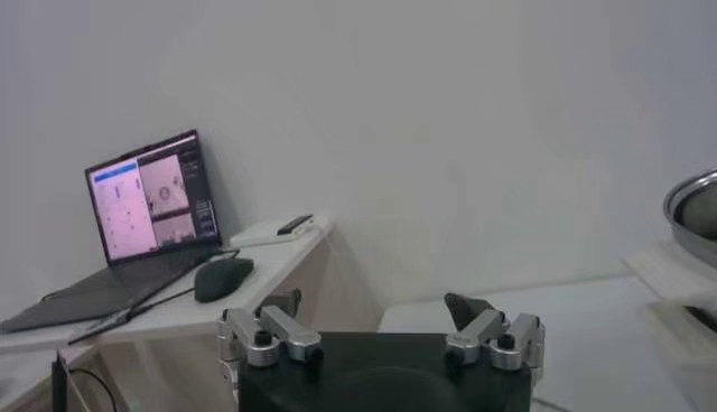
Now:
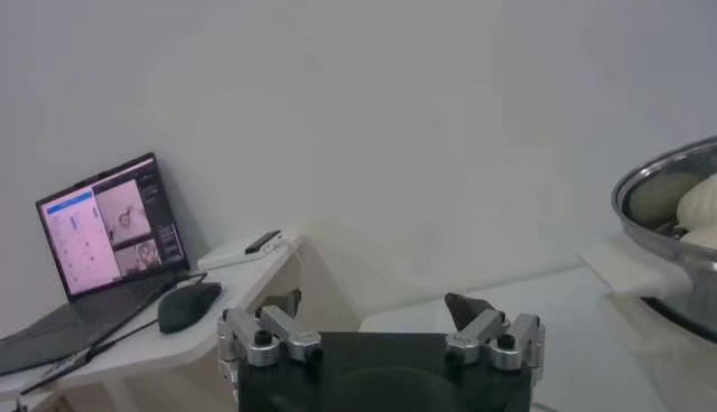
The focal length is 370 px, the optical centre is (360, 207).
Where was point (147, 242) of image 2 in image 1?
[183, 216]
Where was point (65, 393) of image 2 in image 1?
[102, 349]
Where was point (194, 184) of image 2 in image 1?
[232, 163]
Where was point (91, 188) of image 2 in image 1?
[136, 160]
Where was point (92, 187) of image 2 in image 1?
[137, 159]
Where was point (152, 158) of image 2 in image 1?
[195, 135]
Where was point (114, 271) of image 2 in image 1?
[152, 241]
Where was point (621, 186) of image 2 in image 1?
[675, 193]
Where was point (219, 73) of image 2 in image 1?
[265, 56]
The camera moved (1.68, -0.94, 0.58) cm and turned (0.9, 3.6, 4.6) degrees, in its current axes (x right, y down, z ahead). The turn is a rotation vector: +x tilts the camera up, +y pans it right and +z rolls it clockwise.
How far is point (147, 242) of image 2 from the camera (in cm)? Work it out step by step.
Same point in image 1: (183, 216)
Lens distortion: small
Without the rotation = (183, 216) rotated by (-0.9, -3.6, -4.6) degrees = (155, 238)
Parallax in x = 155 - 147 = 8 px, too small to triangulate
Depth ≈ 75.6 cm
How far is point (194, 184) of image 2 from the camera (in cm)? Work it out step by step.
Same point in image 1: (232, 163)
Lens distortion: small
Without the rotation = (232, 163) rotated by (-0.9, -3.6, -4.6) degrees = (203, 179)
Parallax in x = 203 - 194 = 9 px, too small to triangulate
Depth ≈ 74.4 cm
